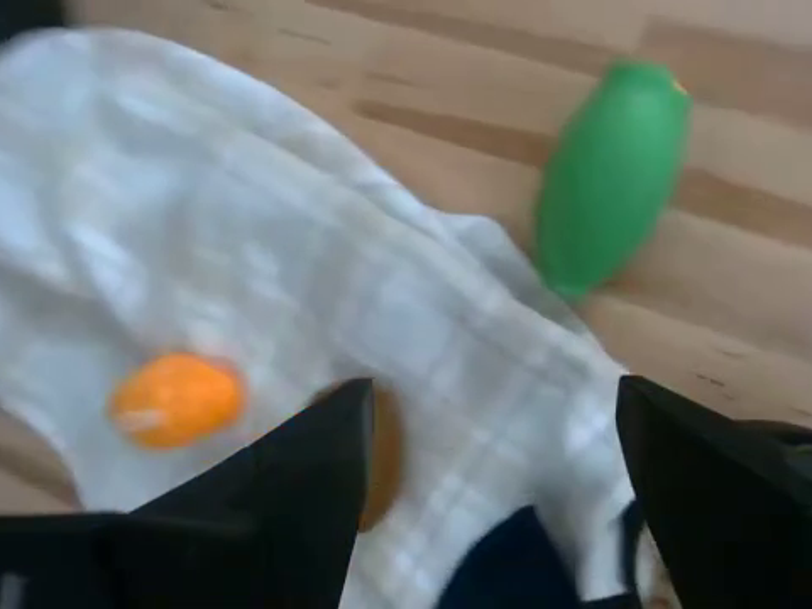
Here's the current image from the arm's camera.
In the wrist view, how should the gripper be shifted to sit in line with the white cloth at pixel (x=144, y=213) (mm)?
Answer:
Left 158 mm, up 4 mm.
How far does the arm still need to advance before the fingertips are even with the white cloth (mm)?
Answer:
~164 mm.
